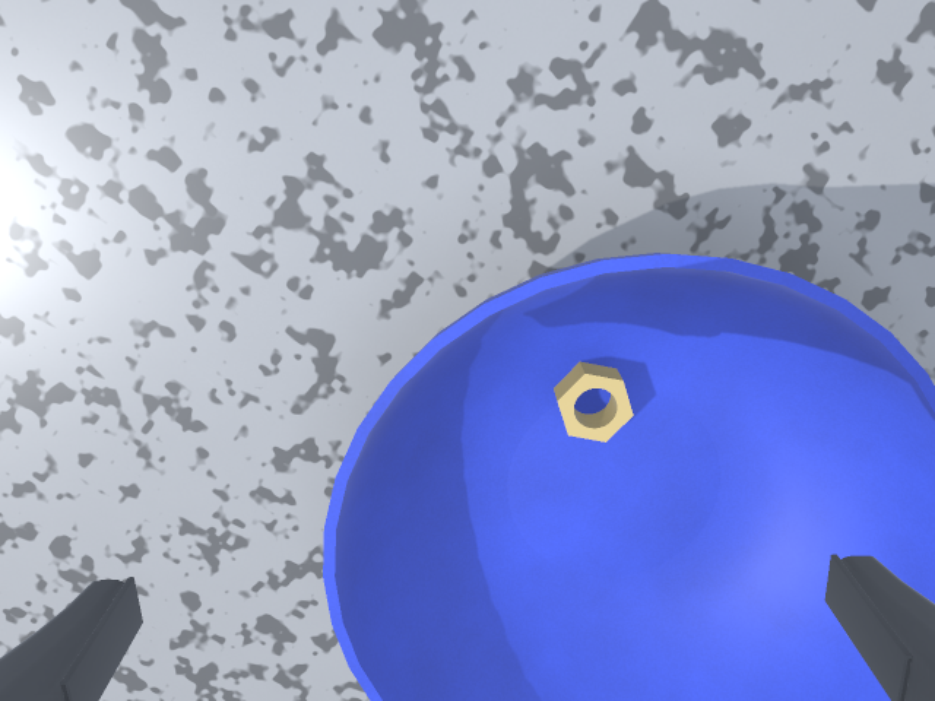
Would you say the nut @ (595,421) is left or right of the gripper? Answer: right
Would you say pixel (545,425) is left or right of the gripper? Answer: right
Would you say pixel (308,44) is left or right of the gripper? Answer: left
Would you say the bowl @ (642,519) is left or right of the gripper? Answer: right
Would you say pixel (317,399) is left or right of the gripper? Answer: left
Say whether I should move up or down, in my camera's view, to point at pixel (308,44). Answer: up
